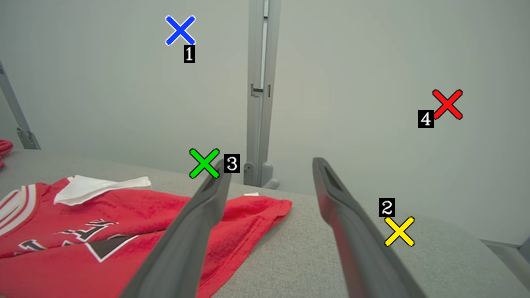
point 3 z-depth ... 75 centimeters
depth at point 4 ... 53 centimeters
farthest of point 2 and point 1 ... point 1
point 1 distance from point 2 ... 68 centimeters
